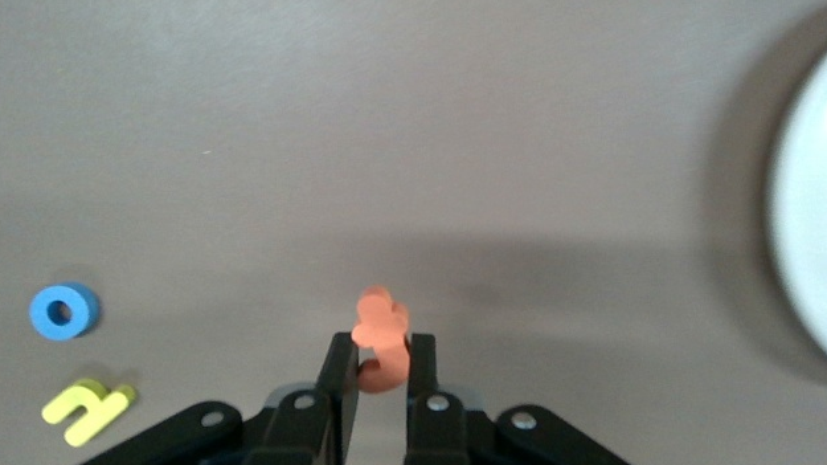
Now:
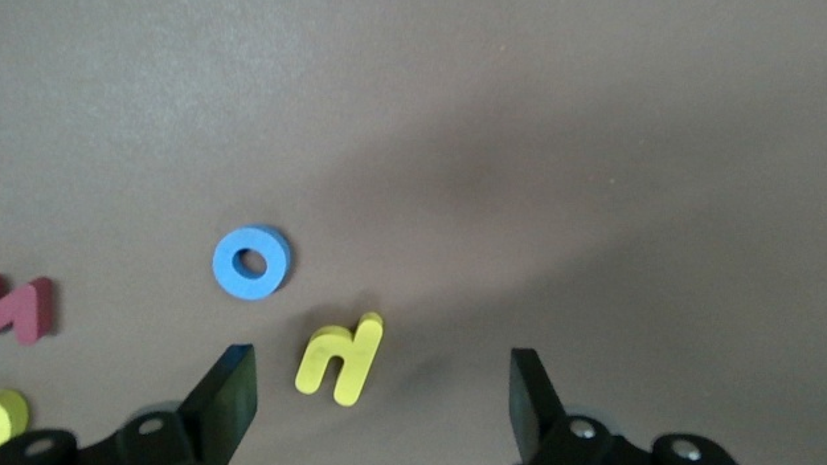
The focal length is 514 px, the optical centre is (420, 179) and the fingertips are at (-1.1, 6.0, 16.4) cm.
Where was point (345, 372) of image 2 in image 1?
[84, 421]
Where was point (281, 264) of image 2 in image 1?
[83, 320]
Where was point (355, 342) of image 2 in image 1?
[102, 403]
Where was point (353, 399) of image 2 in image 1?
[79, 443]
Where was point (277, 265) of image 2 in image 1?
[79, 320]
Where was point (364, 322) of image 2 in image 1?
[117, 392]
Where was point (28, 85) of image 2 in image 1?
out of view
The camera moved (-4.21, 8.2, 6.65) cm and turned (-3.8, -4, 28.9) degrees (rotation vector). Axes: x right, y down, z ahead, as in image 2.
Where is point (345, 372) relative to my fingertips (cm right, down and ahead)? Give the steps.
Same point in image 1: (84, 421)
Lens distortion: small
Without the rotation = (84, 421) rotated by (3.8, 4, -28.9) degrees = (280, 488)
Disparity in y = 488 - 372 = 116 px
Pixels from centre = 488 - 179 = 309 px
Depth = (focal length · move down - pixels from centre · move ahead) / disparity = (514 · 8.2 - 309 · 6.65) / 116 = (4214.8 - 2054.85) / 116 = 2159.95 / 116 = 18.6 cm
Right of the camera = (x - centre x) · depth / focal length = (345 - 420) · 18.6 / 514 = -2.7 cm
Down from the camera = (y - centre y) · depth / focal length = (372 - 179) · 18.6 / 514 = 7.0 cm
From the fingertips = (right, down, depth) - fingertips = (-2.7, 7.0, 18.6) - (-1.1, 6.0, 16.4) = (-1.6, 1.0, 2.2) cm
Would the fingertips close on that exact spot? no
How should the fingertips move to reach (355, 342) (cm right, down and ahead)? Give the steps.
Same point in image 1: (102, 403)
Lens distortion: small
Without the rotation = (102, 403) rotated by (3.8, 4, -28.9) degrees = (286, 467)
Disparity in y = 467 - 342 = 125 px
Pixels from centre = 467 - 179 = 288 px
Depth = (focal length · move down - pixels from centre · move ahead) / disparity = (514 · 8.2 - 288 · 6.65) / 125 = (4214.8 - 1915.2) / 125 = 2299.6 / 125 = 18.4 cm
Right of the camera = (x - centre x) · depth / focal length = (355 - 420) · 18.4 / 514 = -2.3 cm
Down from the camera = (y - centre y) · depth / focal length = (342 - 179) · 18.4 / 514 = 5.8 cm
From the fingertips = (right, down, depth) - fingertips = (-2.3, 5.8, 18.4) - (-1.1, 6.0, 16.4) = (-1.2, -0.2, 2.0) cm
Would the fingertips close on that exact spot? no
